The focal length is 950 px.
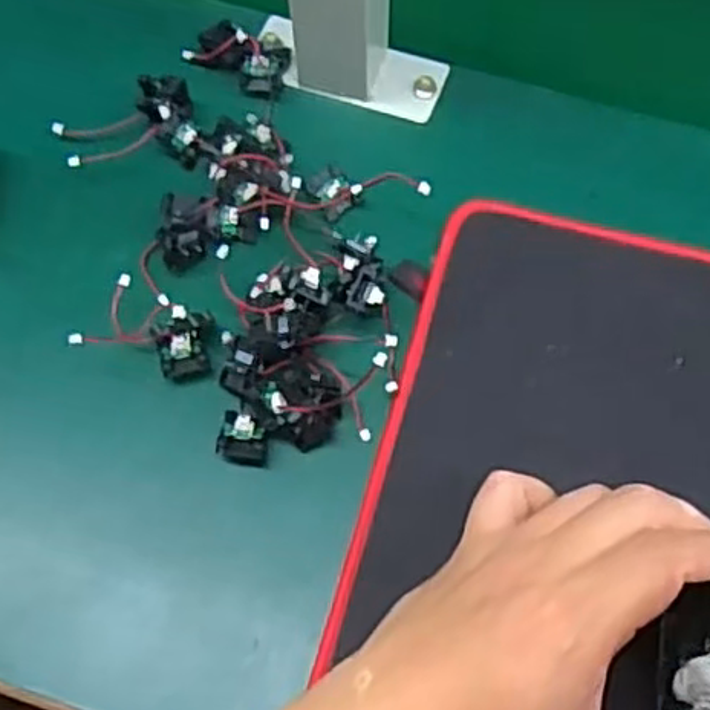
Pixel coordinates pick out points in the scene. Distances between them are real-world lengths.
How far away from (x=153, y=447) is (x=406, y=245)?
5.81 inches

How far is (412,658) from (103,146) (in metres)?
0.287

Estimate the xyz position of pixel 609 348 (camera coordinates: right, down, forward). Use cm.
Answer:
(11.3, -0.3, 42.2)

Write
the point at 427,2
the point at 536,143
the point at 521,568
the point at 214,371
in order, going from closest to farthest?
the point at 521,568 → the point at 214,371 → the point at 536,143 → the point at 427,2

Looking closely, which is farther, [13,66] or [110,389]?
[13,66]

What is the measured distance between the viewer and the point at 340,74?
1.496ft

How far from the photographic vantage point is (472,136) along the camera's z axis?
47.6cm

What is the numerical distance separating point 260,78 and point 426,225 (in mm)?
112

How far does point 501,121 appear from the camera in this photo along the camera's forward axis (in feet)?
1.581

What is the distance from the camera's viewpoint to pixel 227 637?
37.9cm

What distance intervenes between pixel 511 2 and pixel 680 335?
0.840 ft

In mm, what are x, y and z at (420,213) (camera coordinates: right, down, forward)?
(31, -67, 454)

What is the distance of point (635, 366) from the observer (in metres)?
0.420

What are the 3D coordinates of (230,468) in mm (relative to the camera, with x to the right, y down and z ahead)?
(-54, 49, 412)

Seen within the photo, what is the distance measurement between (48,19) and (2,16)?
2.4 cm

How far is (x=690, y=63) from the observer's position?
1.825 feet

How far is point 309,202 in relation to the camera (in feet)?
1.457

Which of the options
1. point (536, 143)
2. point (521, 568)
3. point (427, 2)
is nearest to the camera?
point (521, 568)

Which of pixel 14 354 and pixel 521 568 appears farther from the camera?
pixel 14 354

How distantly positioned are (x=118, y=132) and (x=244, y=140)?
0.067 m

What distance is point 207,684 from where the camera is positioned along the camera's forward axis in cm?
37.1

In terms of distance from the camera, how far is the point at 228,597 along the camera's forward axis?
0.388m

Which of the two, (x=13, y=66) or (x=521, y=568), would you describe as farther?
(x=13, y=66)
